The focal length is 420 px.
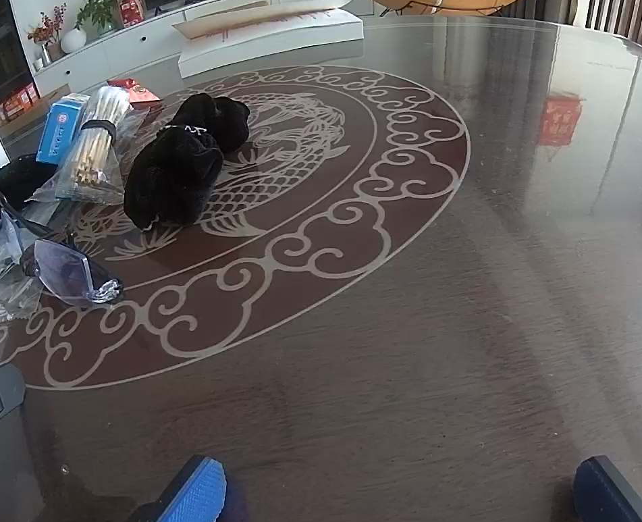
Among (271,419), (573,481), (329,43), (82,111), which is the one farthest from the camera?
(329,43)

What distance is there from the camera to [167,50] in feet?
7.968

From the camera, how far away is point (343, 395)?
0.408 feet

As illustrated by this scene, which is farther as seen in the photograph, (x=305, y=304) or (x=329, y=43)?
(x=329, y=43)

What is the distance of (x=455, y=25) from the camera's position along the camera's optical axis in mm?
466

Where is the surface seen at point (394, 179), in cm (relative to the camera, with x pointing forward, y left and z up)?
(20.5, -3.6, 4.1)

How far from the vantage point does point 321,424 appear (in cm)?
11.8

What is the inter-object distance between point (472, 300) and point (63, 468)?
0.543ft

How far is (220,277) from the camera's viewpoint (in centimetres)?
17.2

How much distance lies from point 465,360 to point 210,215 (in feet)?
0.466

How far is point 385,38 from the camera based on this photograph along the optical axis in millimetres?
422

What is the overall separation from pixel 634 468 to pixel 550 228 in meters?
0.112

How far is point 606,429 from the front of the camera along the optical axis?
99 millimetres

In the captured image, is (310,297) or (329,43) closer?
(310,297)

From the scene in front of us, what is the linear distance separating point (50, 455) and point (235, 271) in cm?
10.8

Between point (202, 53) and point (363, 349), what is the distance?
1.329 ft

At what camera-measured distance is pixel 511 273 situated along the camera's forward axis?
15.0 cm

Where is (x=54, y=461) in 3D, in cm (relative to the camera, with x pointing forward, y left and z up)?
(12.1, 10.6, -6.7)

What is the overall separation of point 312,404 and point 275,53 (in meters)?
0.412

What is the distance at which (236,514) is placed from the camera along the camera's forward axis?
0.102 meters

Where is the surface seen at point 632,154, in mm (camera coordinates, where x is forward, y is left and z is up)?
(213, -198, 82)

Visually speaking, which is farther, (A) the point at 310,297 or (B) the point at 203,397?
(A) the point at 310,297

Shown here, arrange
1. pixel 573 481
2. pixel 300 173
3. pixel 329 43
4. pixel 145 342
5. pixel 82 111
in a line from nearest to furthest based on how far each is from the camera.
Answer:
pixel 573 481 < pixel 145 342 < pixel 300 173 < pixel 82 111 < pixel 329 43
